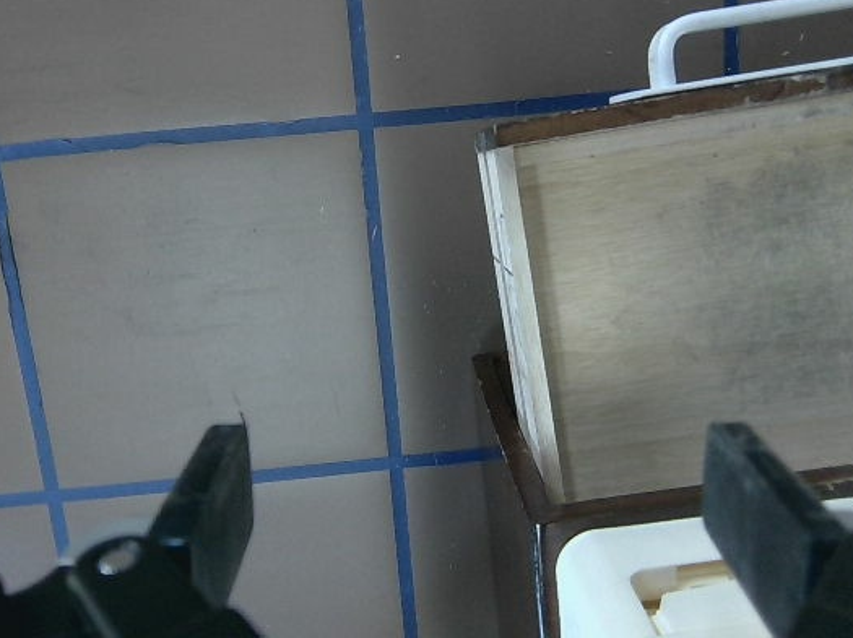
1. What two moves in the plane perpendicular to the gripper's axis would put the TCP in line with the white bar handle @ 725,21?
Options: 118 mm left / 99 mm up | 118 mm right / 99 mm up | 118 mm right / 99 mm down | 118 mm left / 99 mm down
118 mm right / 99 mm up
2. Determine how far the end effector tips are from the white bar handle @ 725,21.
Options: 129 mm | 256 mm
256 mm
